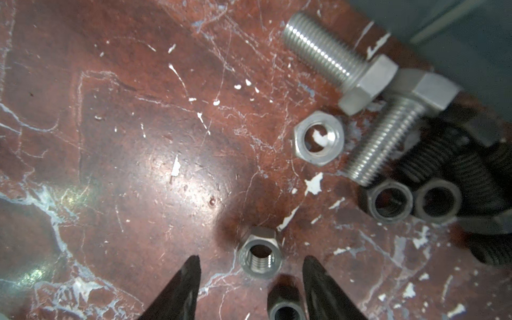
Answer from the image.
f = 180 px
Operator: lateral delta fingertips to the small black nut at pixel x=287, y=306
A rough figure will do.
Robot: 1 inch to the right
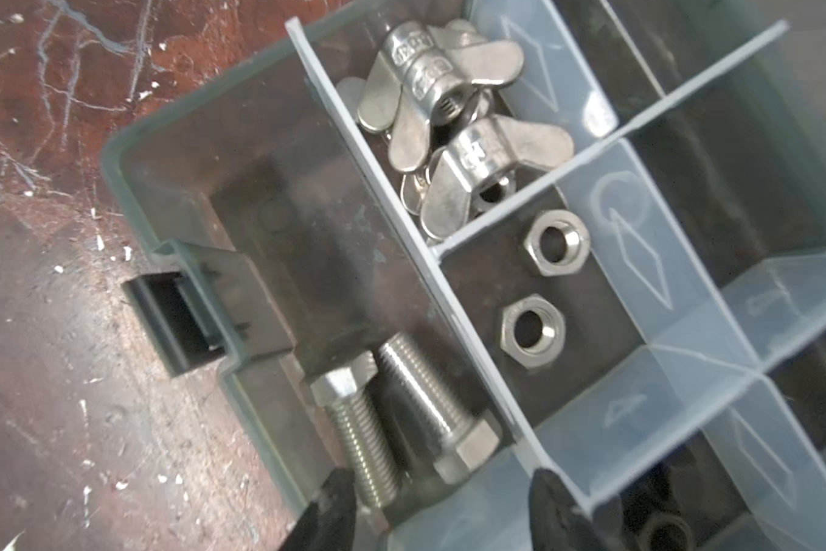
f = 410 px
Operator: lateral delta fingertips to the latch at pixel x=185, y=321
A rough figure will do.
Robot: 3 inches to the left
